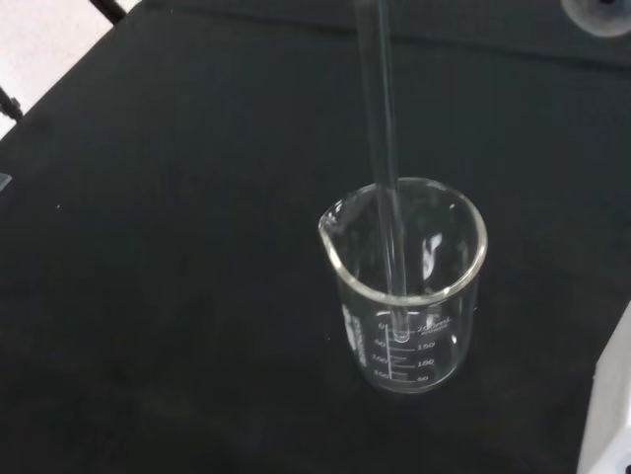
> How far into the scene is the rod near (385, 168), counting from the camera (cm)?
41.3 cm.
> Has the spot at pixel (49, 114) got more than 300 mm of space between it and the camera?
yes
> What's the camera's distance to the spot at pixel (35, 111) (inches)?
Its depth is about 20.1 in.
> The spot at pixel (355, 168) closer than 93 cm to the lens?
yes
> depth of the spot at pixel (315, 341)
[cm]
34.0 cm from the camera.
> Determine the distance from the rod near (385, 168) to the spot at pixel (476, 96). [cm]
Roughly 9.8 cm.
